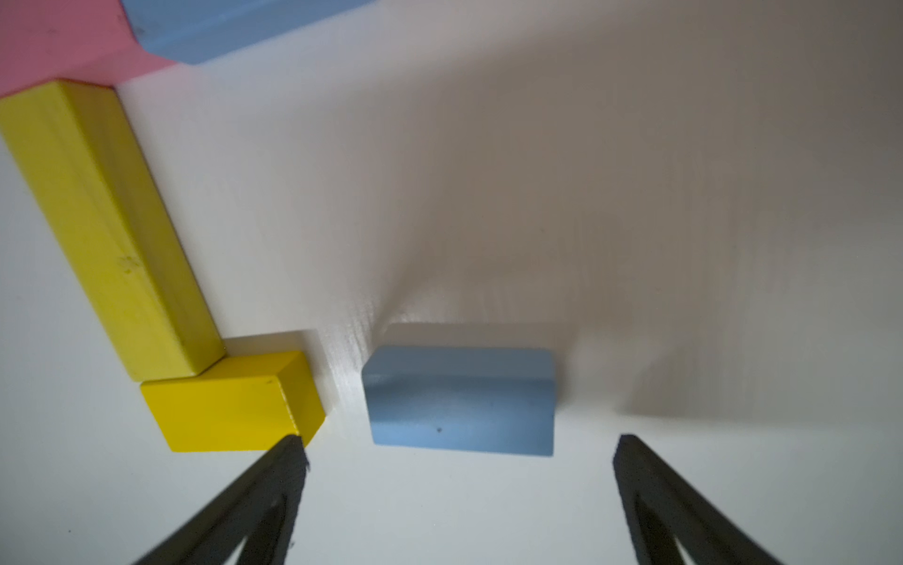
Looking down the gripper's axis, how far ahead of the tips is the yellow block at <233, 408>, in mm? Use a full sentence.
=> Looking down the gripper's axis, the fingertips are behind the yellow block at <233, 408> by 20 millimeters.
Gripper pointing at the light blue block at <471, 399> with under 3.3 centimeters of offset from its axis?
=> yes
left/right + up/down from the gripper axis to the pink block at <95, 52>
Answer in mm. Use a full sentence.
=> Aligning the claw with the pink block at <95, 52> in the gripper's own frame takes 93 millimeters to the left and 100 millimeters up.
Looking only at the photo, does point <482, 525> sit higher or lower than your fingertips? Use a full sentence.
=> In the photo, point <482, 525> appears lower than the fingertips.
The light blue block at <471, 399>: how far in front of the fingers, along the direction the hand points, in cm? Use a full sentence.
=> Along the gripper's pointing direction, the light blue block at <471, 399> lies ahead of the fingertips by 0.8 centimeters.
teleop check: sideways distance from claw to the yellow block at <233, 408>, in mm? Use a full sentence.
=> The left/right displacement of the yellow block at <233, 408> relative to the tool tip is 81 millimeters to the left.
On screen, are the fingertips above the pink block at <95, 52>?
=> No.
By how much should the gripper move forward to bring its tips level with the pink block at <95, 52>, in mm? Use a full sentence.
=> The gripper's remaining advance to be level with the pink block at <95, 52> is 34 millimeters.
